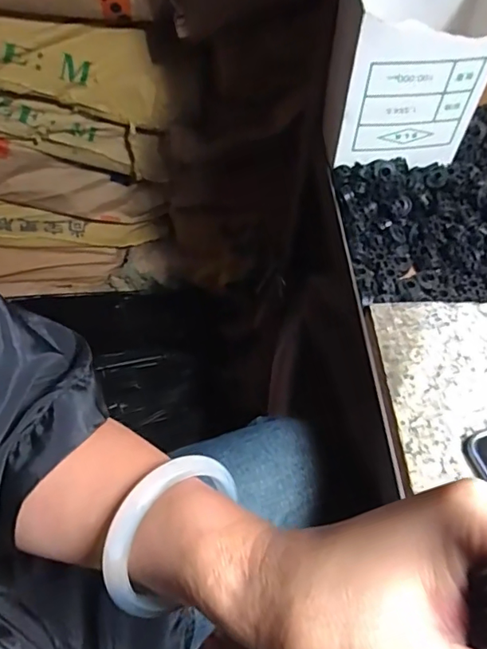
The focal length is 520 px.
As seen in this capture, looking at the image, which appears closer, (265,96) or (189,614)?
(189,614)

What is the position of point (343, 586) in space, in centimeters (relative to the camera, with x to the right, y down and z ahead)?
(2.8, 7.3, 13.9)

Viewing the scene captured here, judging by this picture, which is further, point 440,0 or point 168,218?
point 168,218

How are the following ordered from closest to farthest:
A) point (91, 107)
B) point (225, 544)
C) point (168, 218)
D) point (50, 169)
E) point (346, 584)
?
point (346, 584)
point (225, 544)
point (91, 107)
point (50, 169)
point (168, 218)

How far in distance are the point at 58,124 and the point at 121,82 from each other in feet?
0.511

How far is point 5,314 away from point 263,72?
0.830m

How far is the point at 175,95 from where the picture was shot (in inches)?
36.46

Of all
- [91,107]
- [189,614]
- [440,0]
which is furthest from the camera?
[91,107]

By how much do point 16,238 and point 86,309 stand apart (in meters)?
0.233

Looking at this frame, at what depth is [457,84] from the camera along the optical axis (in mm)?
431

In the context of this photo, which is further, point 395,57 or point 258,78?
point 258,78

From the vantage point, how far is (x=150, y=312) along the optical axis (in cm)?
135.6

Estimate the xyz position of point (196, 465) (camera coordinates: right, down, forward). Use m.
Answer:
(-0.020, 0.061, 0.221)

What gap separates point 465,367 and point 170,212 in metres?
0.926

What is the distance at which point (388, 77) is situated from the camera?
0.422 meters

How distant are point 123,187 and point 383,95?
0.812m

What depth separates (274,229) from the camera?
1187 mm

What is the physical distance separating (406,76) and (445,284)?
166mm

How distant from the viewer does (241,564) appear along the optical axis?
16.6cm

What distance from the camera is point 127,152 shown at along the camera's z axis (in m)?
1.047

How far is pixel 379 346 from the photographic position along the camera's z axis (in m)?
0.381

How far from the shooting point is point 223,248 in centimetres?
122.7

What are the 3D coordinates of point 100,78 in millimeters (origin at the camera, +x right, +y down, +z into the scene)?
(-243, -417, 925)
